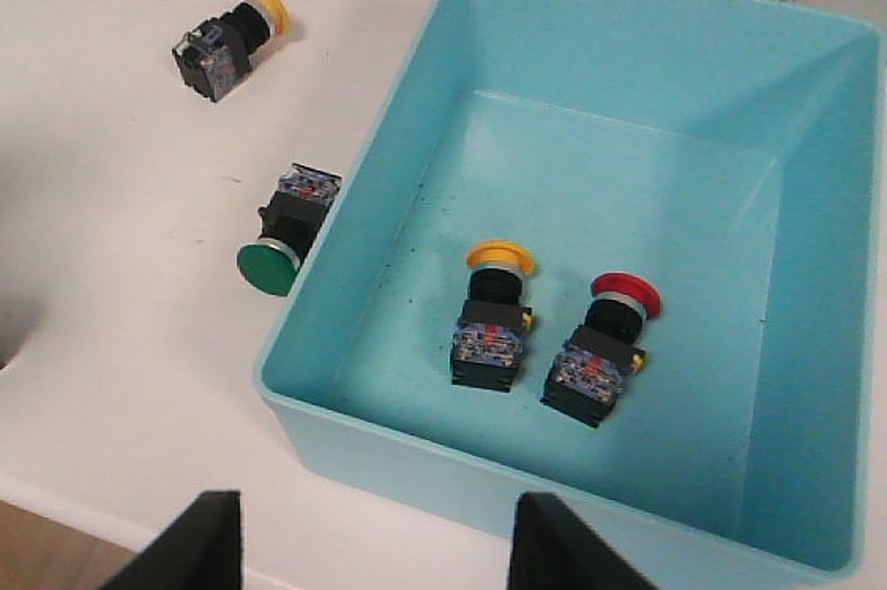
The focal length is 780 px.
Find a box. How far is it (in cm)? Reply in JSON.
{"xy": [677, 142], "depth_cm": 50.6}
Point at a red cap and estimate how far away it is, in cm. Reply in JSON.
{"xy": [619, 283], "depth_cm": 41.5}
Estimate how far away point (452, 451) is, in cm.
30.0
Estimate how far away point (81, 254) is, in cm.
47.0
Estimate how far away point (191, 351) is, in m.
0.438
